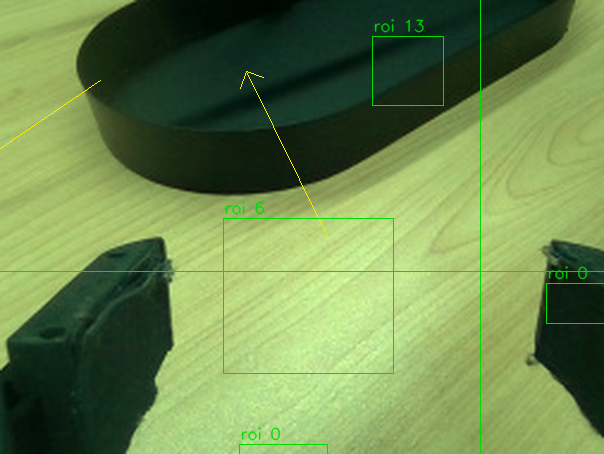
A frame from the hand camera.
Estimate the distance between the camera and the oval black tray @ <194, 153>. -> approx. 198 millimeters
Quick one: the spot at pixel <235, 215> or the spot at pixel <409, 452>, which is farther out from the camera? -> the spot at pixel <235, 215>
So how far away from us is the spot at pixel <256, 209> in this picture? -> approx. 205 millimeters
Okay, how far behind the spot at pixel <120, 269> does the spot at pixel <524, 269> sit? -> approx. 92 millimeters
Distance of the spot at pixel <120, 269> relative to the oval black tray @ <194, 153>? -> approx. 117 millimeters
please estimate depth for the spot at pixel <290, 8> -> approx. 330 millimeters
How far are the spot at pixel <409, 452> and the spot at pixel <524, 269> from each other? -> approx. 79 millimeters
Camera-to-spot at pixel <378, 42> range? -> approx. 297 millimeters
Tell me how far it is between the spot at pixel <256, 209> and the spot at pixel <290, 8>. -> approx. 181 millimeters
